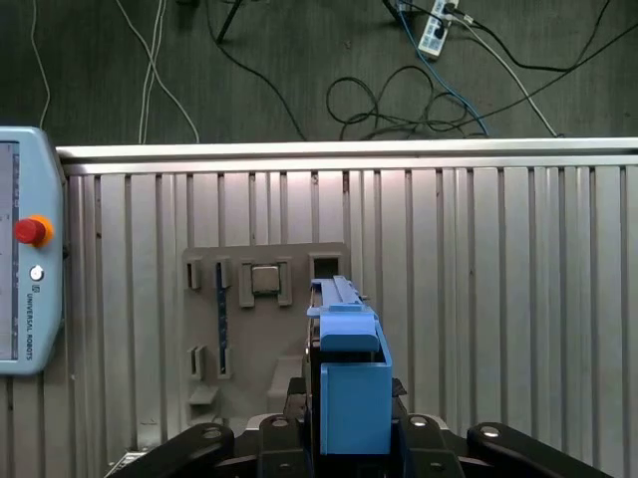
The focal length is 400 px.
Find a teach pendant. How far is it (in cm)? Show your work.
Position in the image: (25, 249)
Edges: (32, 127), (32, 373)
Apparent size = 373 - 127 = 246 px
Real size: about 29.4 cm
Distance from the camera = focal length * real size / apparent size = 400 * 29.4 / 246 = 47.8 cm
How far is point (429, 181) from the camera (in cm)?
50.8
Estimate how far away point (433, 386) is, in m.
0.51
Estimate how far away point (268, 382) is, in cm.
50.0
